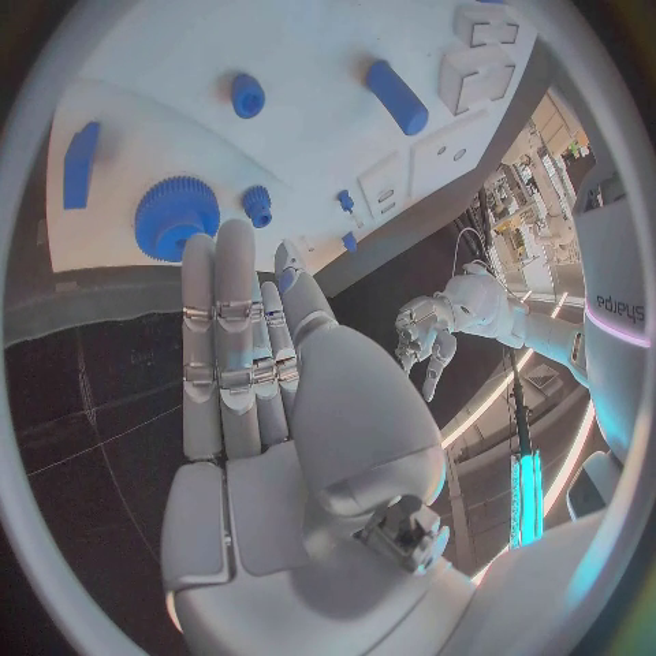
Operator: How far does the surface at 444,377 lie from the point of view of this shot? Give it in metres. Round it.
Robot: 1.13 m
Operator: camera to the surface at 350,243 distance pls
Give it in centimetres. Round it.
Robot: 29 cm
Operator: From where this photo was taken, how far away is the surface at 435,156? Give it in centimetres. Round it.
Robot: 16 cm
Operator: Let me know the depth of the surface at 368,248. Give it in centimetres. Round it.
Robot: 42 cm
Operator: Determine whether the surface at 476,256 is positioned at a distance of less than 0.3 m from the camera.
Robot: No
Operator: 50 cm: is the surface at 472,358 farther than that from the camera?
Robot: Yes
